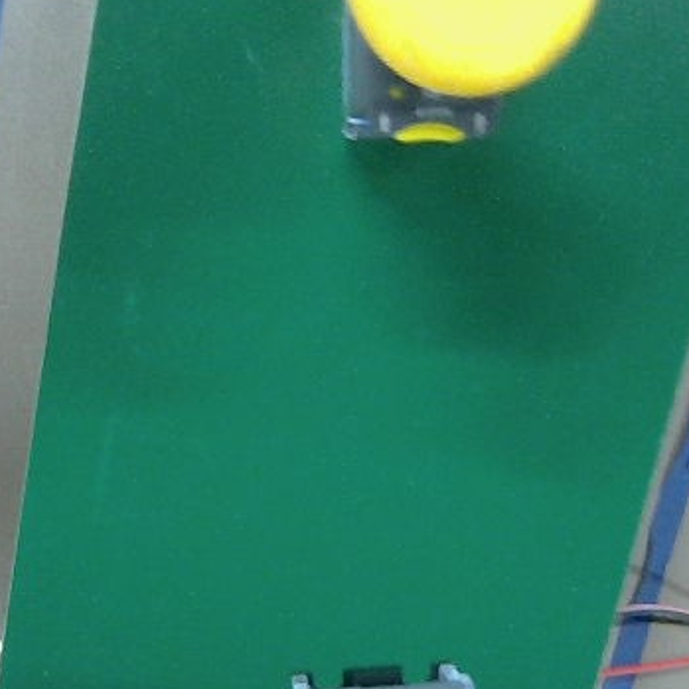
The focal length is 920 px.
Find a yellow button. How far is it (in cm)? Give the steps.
Position in the image: (468, 36)
Endpoints: (364, 36), (579, 36)
Size in the image = 579 - 364 = 215 px
True size ~ 3.3 cm
Depth = focal length * true size / size in the image = 920 * 3.3 / 215 = 14.1 cm
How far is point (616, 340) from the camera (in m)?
0.215
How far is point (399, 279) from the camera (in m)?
0.211
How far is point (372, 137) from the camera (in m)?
0.187
